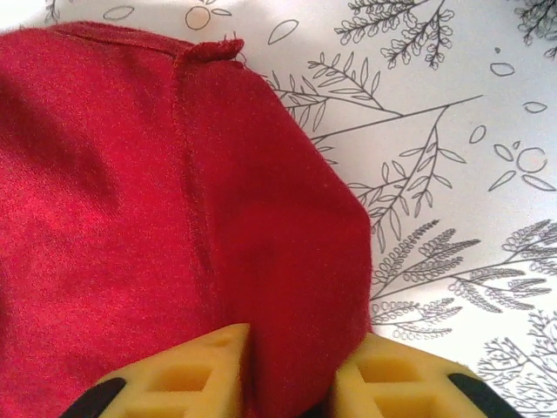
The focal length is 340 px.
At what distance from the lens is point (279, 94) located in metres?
0.111

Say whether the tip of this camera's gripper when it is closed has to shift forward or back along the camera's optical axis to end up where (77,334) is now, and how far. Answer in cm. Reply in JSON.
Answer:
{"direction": "forward", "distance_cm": 2.0}

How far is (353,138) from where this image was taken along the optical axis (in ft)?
0.356

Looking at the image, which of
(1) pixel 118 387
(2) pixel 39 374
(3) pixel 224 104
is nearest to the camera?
(1) pixel 118 387

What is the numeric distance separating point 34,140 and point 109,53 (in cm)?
3.4

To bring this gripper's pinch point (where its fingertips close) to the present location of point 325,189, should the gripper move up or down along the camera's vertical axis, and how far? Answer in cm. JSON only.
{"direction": "up", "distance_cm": 4.1}

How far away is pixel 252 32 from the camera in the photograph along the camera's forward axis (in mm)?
111

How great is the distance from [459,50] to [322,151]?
5.2cm

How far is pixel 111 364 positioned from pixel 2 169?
0.070 m

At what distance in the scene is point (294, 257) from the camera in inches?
3.22

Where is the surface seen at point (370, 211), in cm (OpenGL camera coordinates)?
(2.9, -0.1, -10.9)

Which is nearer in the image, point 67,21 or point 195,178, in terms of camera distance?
point 195,178

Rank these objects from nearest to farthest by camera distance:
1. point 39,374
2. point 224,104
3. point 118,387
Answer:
1. point 118,387
2. point 224,104
3. point 39,374

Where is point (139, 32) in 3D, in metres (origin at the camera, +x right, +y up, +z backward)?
(-0.046, 0.057, -0.108)

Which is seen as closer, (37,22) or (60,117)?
(60,117)

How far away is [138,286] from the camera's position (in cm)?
10.9

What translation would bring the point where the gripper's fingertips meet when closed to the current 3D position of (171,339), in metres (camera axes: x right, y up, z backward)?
(-0.036, -0.006, -0.015)

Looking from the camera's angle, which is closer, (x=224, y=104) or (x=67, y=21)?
(x=224, y=104)

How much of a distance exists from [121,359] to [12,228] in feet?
0.181

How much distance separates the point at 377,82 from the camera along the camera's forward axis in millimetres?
107

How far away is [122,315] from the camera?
4.36 inches

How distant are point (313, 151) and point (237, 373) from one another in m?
0.060

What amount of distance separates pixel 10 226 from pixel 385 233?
12.1 cm

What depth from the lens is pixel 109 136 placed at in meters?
0.101

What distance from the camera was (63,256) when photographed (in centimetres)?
11.0

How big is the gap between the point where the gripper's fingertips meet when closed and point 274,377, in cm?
2.4

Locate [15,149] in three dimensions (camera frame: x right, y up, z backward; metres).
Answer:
(-0.078, 0.017, -0.098)
